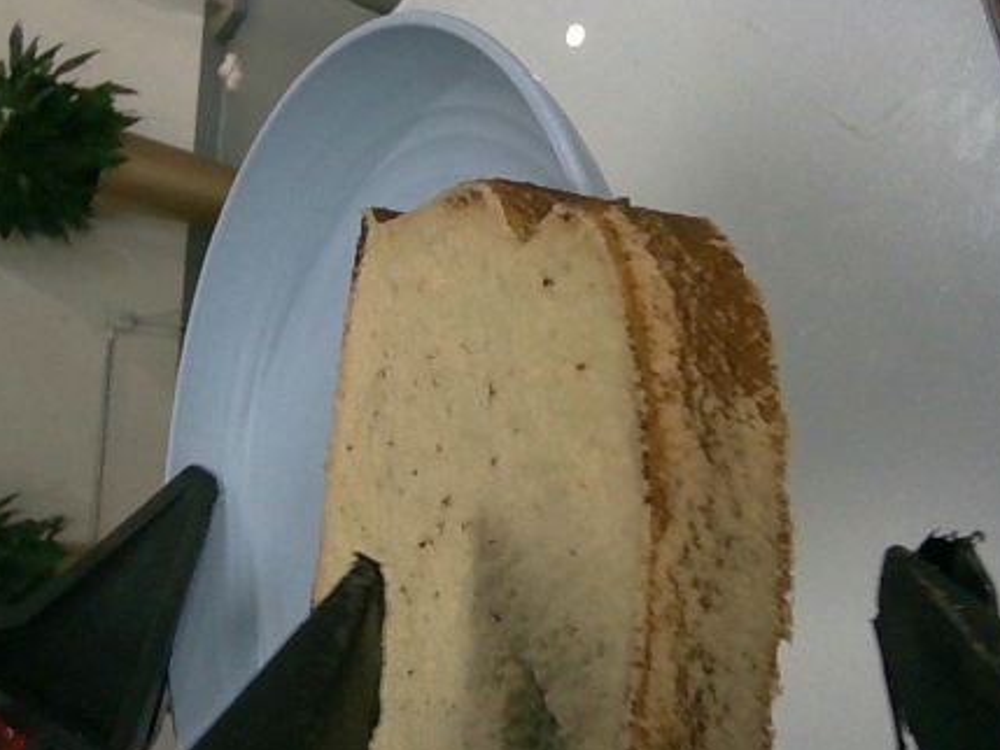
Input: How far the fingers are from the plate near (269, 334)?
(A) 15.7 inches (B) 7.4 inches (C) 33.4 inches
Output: B
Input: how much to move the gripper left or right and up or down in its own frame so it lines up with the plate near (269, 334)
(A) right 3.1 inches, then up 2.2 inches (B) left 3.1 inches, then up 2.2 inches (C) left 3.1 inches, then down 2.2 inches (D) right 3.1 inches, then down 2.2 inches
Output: C
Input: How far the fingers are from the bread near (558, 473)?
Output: 0.4 inches
